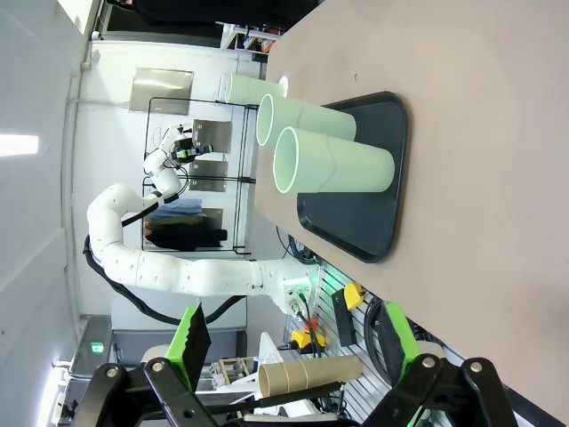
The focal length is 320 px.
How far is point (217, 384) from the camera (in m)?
3.012
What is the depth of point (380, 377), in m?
0.665
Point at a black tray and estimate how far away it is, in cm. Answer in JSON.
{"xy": [356, 221], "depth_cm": 53.6}
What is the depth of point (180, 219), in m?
4.117
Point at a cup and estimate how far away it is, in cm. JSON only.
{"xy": [313, 162], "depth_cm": 38.5}
